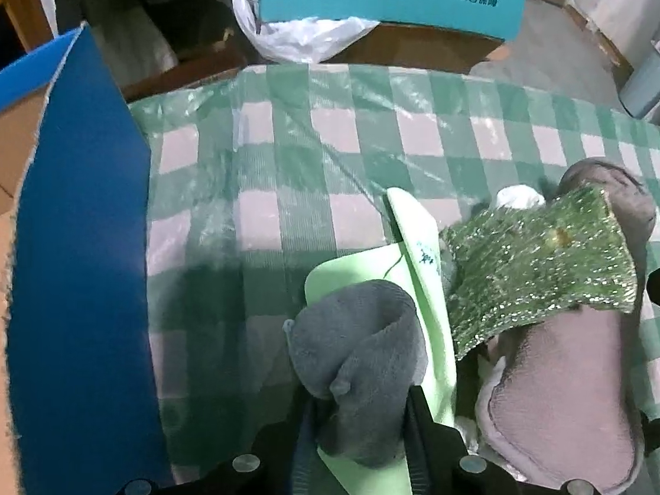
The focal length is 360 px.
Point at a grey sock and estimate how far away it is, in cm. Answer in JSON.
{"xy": [359, 340], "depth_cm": 10.6}
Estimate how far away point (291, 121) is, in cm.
20.5
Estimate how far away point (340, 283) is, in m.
0.188
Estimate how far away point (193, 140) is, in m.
0.200
